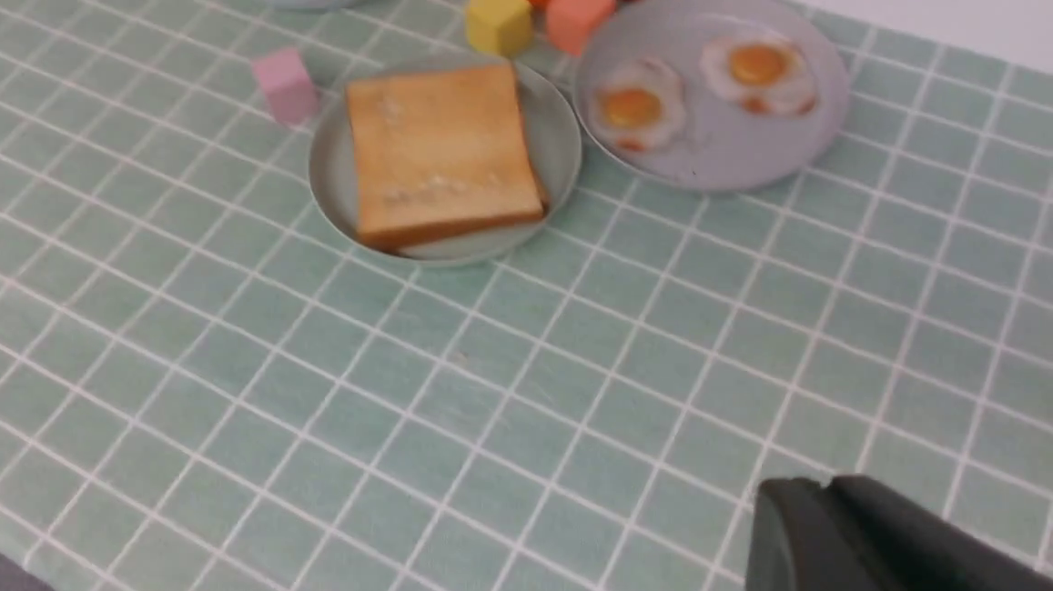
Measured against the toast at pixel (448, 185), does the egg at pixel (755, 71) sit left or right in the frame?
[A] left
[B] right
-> [B]
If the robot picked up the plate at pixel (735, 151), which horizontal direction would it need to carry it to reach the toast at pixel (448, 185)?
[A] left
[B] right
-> [A]
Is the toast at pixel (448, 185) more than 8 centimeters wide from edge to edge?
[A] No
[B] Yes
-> [B]
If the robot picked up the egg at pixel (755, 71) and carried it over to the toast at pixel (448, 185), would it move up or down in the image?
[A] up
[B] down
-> [B]
